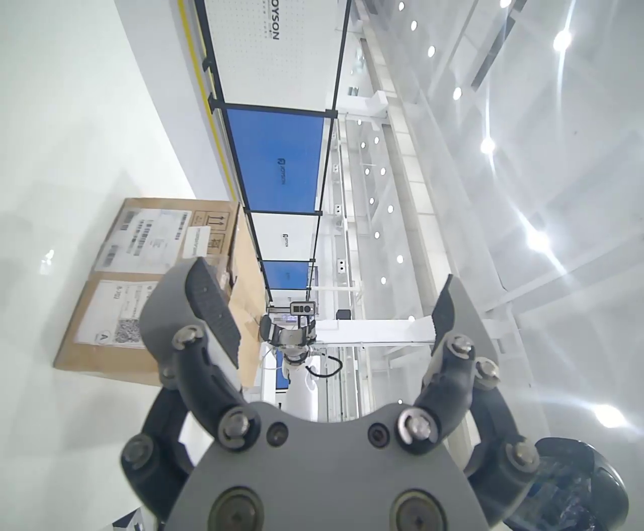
> What's the camera's distance to the point at column 172, row 94?
(A) 1.5 m
(B) 0.8 m
(A) 1.5 m
> Based on this photo, what's the distance between the point at column 101, row 259 and the point at column 373, row 247?
(A) 5.8 m
(B) 10.3 m
(B) 10.3 m
> depth check: the point at column 476, row 210 beyond the point at column 70, row 166?
(A) No
(B) Yes
(B) Yes
> How much distance separates the camera from the point at column 363, row 175?
(A) 16.1 m
(B) 7.5 m
(C) 11.0 m
(C) 11.0 m
> The point at column 373, row 247 closer than the point at column 174, row 60?
(A) No
(B) Yes
(A) No
> Less than 0.2 m from the camera: is that where the point at column 101, row 259 is?
(A) No
(B) Yes
(A) No
